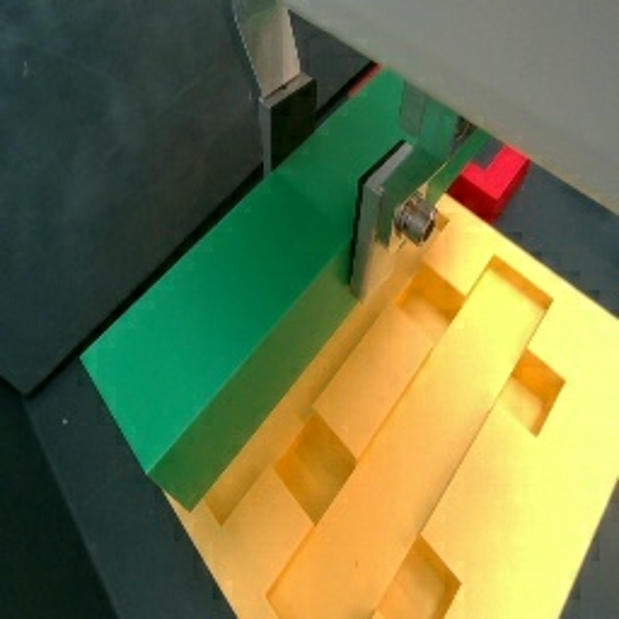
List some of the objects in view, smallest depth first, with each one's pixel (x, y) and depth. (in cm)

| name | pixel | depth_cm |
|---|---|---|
| yellow slotted board | [453, 448] | 20.5 |
| red block | [487, 192] | 29.6 |

